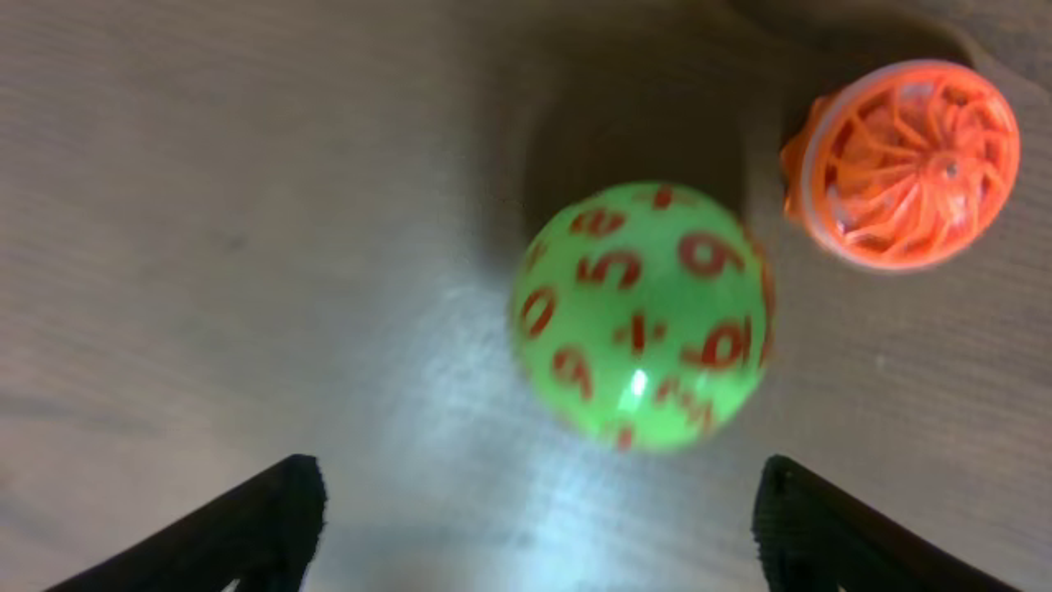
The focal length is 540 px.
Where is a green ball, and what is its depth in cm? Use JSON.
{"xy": [645, 295], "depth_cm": 10.5}
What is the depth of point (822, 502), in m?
0.075
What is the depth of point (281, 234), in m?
0.175
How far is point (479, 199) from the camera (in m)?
0.167
